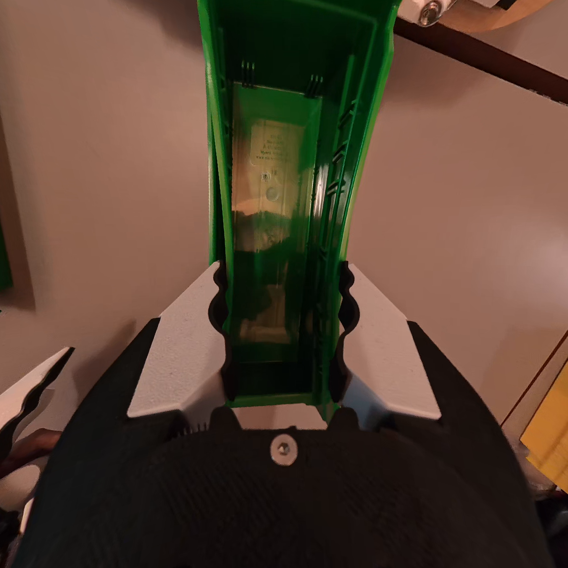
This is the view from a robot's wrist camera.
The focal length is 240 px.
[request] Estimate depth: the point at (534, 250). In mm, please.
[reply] approx. 342 millimeters
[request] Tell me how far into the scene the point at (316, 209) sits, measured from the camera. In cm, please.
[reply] approx. 19.0 centimeters
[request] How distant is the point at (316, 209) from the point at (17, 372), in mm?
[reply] approx. 422 millimeters
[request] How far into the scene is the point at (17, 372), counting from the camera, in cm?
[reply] approx. 30.5 centimeters
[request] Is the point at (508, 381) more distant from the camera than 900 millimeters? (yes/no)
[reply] no
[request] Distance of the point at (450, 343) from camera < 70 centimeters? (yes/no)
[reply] yes
